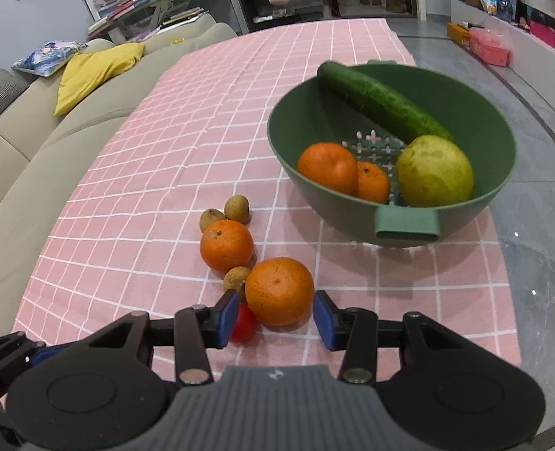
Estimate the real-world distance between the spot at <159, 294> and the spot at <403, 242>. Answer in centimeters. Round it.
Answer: 21
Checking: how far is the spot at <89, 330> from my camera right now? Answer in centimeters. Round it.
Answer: 23
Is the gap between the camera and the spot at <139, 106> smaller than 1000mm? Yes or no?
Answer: yes
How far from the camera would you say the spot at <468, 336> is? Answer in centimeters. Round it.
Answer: 15
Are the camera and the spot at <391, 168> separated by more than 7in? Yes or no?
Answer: yes
